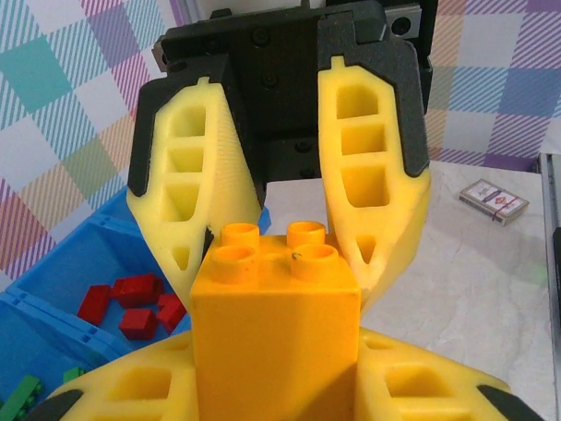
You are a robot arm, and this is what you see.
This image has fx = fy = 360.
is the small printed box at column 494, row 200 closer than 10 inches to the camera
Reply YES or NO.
NO.
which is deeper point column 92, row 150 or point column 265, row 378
Point column 92, row 150.
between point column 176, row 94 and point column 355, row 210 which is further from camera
Point column 176, row 94.
